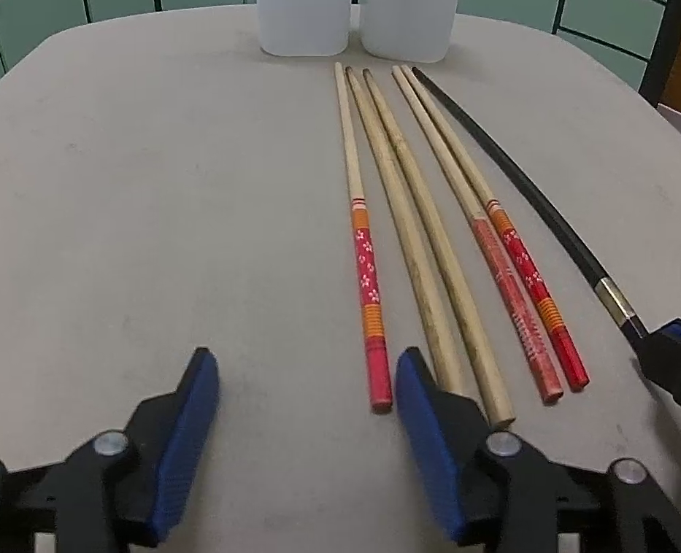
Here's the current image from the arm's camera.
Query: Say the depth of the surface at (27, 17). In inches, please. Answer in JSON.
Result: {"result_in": 39.8}
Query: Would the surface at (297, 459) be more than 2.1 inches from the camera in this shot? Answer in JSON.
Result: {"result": true}
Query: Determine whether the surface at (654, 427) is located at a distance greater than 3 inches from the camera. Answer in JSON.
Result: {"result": true}
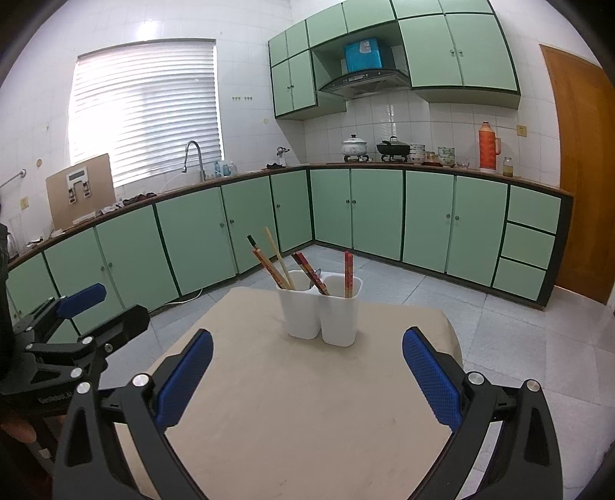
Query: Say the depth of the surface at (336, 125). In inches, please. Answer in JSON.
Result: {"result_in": 87.3}
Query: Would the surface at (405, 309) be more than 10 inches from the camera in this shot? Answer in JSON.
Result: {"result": true}
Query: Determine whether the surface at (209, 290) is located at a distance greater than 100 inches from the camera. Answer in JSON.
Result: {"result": false}
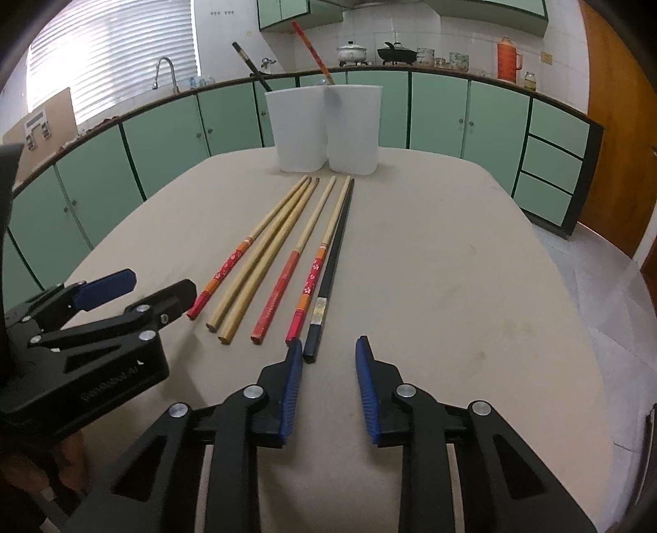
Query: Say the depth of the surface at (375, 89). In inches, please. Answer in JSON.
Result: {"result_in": 8.9}
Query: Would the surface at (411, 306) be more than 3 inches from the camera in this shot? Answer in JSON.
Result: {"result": true}
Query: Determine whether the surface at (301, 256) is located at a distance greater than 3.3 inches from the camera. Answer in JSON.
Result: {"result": true}
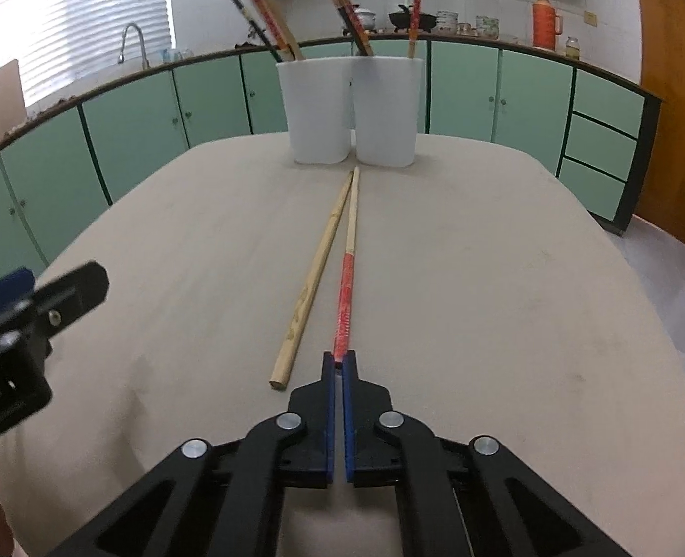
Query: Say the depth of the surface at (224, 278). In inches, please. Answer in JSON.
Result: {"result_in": 7.1}
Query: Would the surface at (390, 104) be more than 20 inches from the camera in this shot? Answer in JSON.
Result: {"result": false}
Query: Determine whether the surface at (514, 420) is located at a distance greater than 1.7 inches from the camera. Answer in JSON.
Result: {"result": true}
